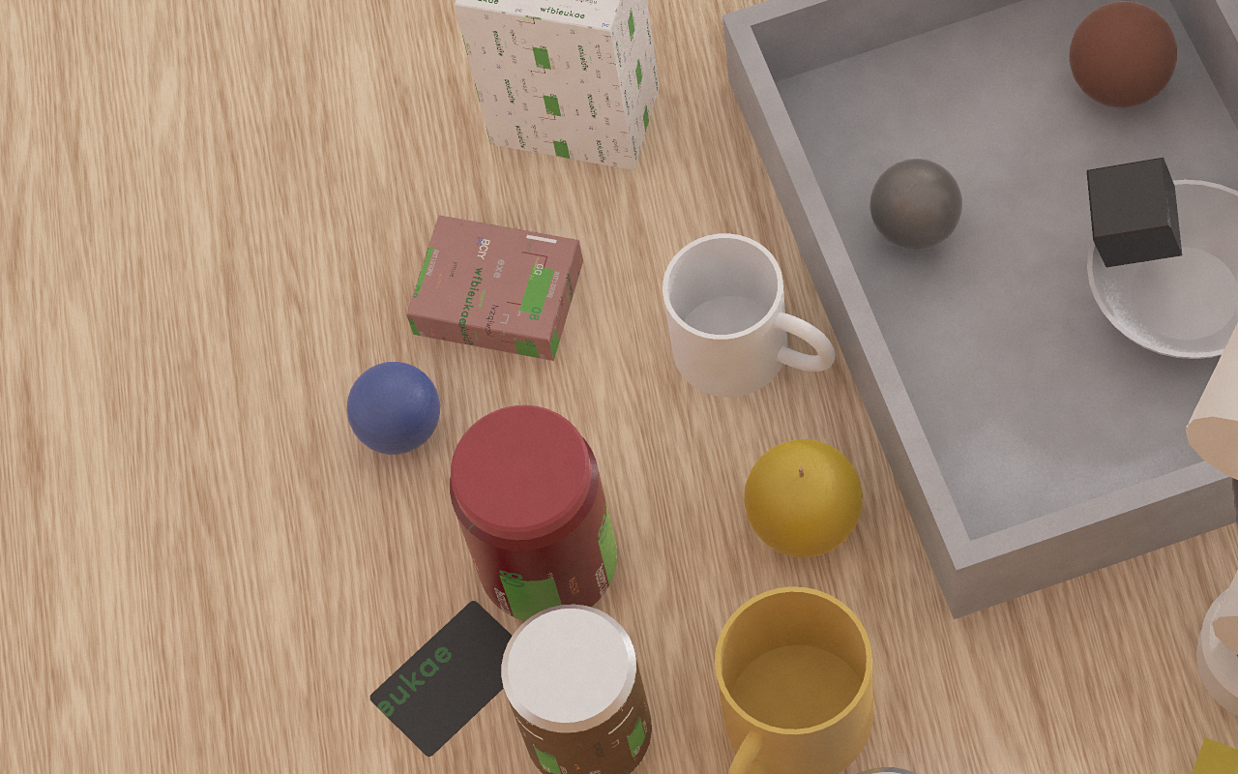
Question: What depth does the camera see the bowl located at (1182,286) at (feet)? Just the number.
Answer: 5.3

Question: Distance of the point at (1220,692) from the lens (feet)? Just the number.
Answer: 4.9

Question: The point at (1105,759) — depth (feet)? Just the number.
Answer: 4.9

Question: is the camera less than 4 ft away from the block located at (1134,212)
(Y/N)
Answer: N

Question: What's the z-distance of the mug located at (731,303) from the camera (feet)? Just the number.
Answer: 5.4

Question: How far apart are the bowl located at (1182,286) and the ball located at (1123,54) in real space, point to point (feet)? Just the number.
Answer: 0.5

Question: So is the point at (950,339) further from the camera than 2 ft, would you say? (Y/N)
Answer: Y

Question: From the camera's point of view, is the ball located at (1123,54) more than 10 ft away? (Y/N)
Answer: N

